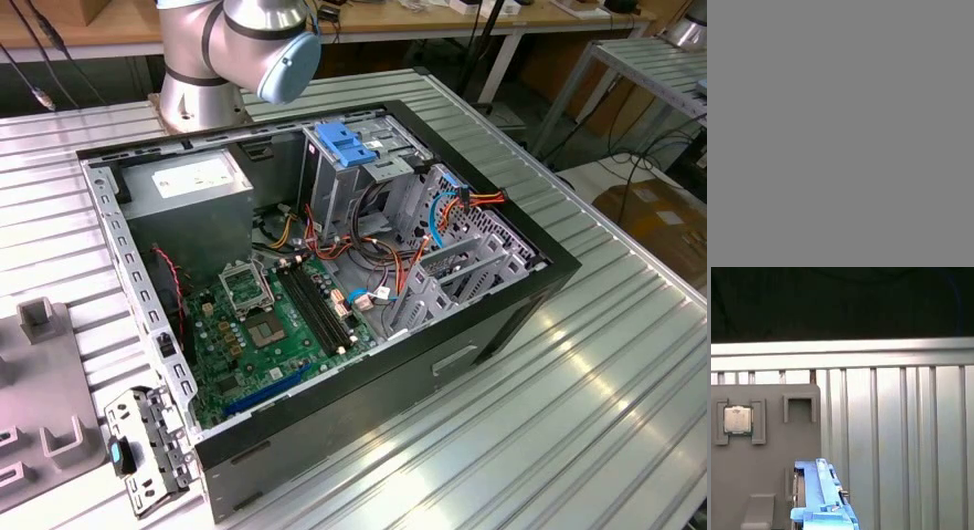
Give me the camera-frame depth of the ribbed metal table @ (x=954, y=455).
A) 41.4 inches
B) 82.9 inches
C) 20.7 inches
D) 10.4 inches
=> C) 20.7 inches
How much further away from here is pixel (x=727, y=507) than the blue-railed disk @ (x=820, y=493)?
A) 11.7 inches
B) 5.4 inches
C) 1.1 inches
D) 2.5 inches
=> A) 11.7 inches
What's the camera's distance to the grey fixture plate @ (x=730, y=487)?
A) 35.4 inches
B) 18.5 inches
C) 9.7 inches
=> B) 18.5 inches
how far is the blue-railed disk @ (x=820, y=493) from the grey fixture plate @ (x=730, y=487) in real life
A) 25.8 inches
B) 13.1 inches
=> B) 13.1 inches
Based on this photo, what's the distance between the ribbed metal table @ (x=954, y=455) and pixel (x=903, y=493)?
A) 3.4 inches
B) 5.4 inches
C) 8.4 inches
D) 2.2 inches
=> A) 3.4 inches
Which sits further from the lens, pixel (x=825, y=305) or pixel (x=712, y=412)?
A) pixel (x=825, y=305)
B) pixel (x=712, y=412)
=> A) pixel (x=825, y=305)
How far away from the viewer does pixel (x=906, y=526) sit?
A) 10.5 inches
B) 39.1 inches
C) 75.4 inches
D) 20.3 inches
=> D) 20.3 inches
